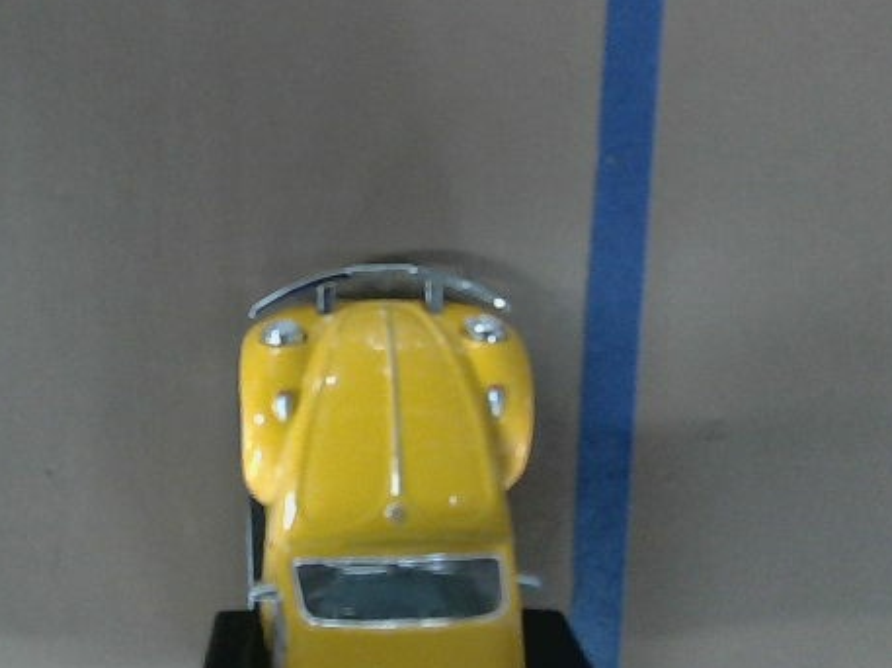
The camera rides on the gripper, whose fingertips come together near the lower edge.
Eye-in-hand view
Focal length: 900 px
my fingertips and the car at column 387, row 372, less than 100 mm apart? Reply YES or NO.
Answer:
YES
